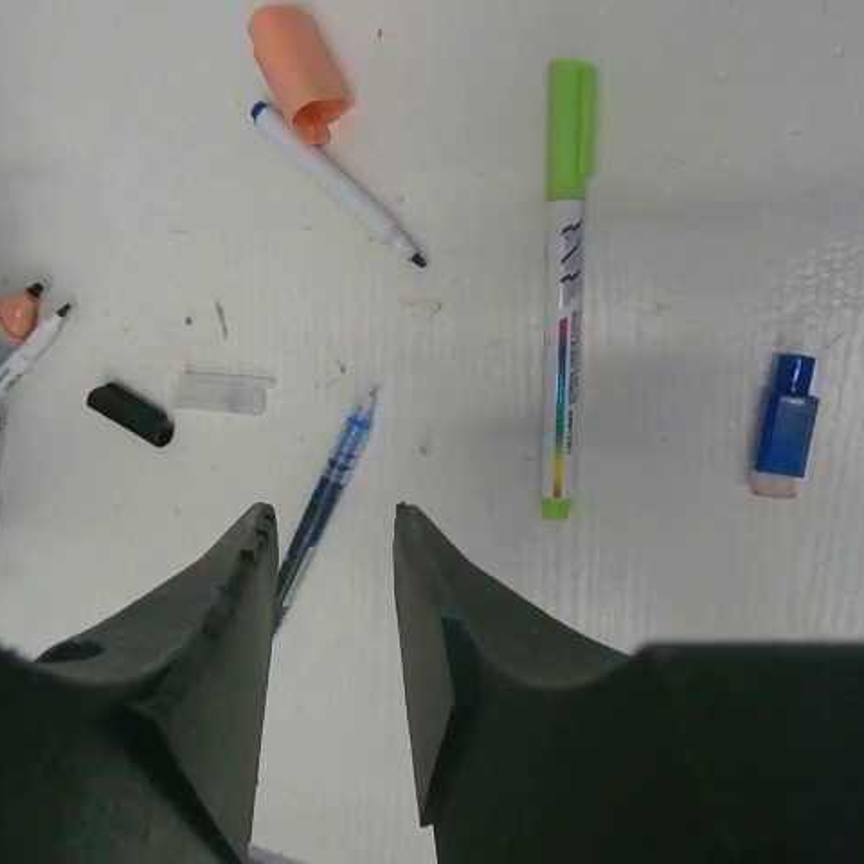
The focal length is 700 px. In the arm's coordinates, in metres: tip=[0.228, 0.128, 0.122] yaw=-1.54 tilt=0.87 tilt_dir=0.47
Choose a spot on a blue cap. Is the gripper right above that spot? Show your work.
Blue cap: pixel (791, 409)
Spot straight below the gripper: (476, 456)
Error right in the image ≈ 0.091 m
Error up in the image ≈ 0.020 m
Image right, in the arm's axes = (cos(yaw), sin(yaw)) = (cos(-1.54), sin(-1.54)) = (0.031, -1.000)
Image up, in the arm's axes = (-sin(yaw), cos(yaw)) = (1.000, 0.031)
Move = error right · image right + error up · image up = 0.091 · (0.031, -1.000) + 0.020 · (1.000, 0.031) = (0.023, -0.090) m
Goal = tip + move = (0.228, 0.128) + (0.023, -0.090) = (0.251, 0.038) m
Distance to move = √(0.023² + (-0.090)²) = 0.093 m
Lined up (within 0.02 m)? 0.093 ≥ 0.02, so no
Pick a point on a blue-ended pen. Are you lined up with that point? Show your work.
Blue-ended pen: pixel (359, 427)
Spot straight below the gripper: (476, 456)
Error right in the image ≈ -0.042 m
Error up in the image ≈ 0.009 m
Image right, in the arm's axes = (cos(yaw), sin(yaw)) = (cos(-1.54), sin(-1.54)) = (0.031, -1.000)
Image up, in the arm's axes = (-sin(yaw), cos(yaw)) = (1.000, 0.031)
Move = error right · image right + error up · image up = -0.042 · (0.031, -1.000) + 0.009 · (1.000, 0.031) = (0.008, 0.042) m
Goal = tip + move = (0.228, 0.128) + (0.008, 0.042) = (0.236, 0.170) m
Distance to move = √(0.008² + 0.042²) = 0.043 m
Lined up (within 0.02 m)? 0.043 ≥ 0.02, so no
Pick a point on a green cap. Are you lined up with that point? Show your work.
Green cap: pixel (575, 80)
Spot straight below the gripper: (476, 456)
Error right in the image ≈ 0.031 m
Error up in the image ≈ 0.115 m
Image right, in the arm's axes = (cos(yaw), sin(yaw)) = (cos(-1.54), sin(-1.54)) = (0.031, -1.000)
Image up, in the arm's axes = (-sin(yaw), cos(yaw)) = (1.000, 0.031)
Move = error right · image right + error up · image up = 0.031 · (0.031, -1.000) + 0.115 · (1.000, 0.031) = (0.116, -0.027) m
Goal = tip + move = (0.228, 0.128) + (0.116, -0.027) = (0.344, 0.101) m
Distance to move = √(0.116² + (-0.027)²) = 0.119 m
Lined up (within 0.02 m)? 0.119 ≥ 0.02, so no
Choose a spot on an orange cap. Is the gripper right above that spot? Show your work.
Orange cap: pixel (294, 58)
Spot straight below the gripper: (476, 456)
Error right in the image ≈ -0.059 m
Error up in the image ≈ 0.133 m
Image right, in the arm's axes = (cos(yaw), sin(yaw)) = (cos(-1.54), sin(-1.54)) = (0.031, -1.000)
Image up, in the arm's axes = (-sin(yaw), cos(yaw)) = (1.000, 0.031)
Move = error right · image right + error up · image up = -0.059 · (0.031, -1.000) + 0.133 · (1.000, 0.031) = (0.131, 0.063) m
Goal = tip + move = (0.228, 0.128) + (0.131, 0.063) = (0.359, 0.191) m
Distance to move = √(0.131² + 0.063²) = 0.145 m
Lined up (within 0.02 m)? 0.145 ≥ 0.02, so no
